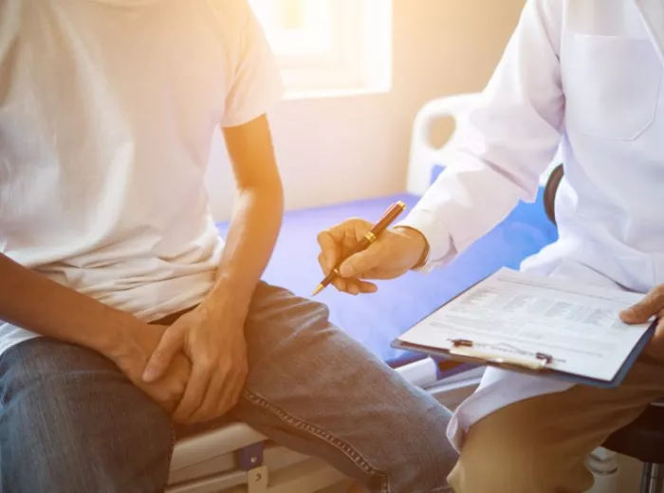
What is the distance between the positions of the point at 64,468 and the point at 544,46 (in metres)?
0.79

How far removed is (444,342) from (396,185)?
1310 mm

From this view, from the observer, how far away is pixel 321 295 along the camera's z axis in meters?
1.35

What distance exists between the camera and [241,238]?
999mm

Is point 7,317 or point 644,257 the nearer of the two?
point 7,317

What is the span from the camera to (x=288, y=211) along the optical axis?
1808 millimetres

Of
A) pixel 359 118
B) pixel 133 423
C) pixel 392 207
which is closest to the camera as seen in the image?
pixel 133 423

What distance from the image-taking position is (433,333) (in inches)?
29.9

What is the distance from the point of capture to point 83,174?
871 mm

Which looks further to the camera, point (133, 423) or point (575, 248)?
point (575, 248)

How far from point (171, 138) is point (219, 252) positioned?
0.18 metres

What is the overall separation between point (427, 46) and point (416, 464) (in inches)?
51.8

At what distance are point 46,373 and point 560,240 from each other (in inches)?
27.3

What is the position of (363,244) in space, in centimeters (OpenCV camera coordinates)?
(4, 0, 89)

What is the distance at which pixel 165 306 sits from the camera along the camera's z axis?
91 centimetres

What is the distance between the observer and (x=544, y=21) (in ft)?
3.29

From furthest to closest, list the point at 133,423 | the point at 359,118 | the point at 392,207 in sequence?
the point at 359,118, the point at 392,207, the point at 133,423

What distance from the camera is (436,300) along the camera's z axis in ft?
4.31

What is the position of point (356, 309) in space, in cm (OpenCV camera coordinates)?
(4, 11, 128)

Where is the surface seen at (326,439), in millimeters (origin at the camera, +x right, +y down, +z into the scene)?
(-6, 231, 888)

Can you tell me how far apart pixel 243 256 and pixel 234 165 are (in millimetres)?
168

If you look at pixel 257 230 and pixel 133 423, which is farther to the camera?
pixel 257 230

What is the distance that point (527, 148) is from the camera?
103 centimetres
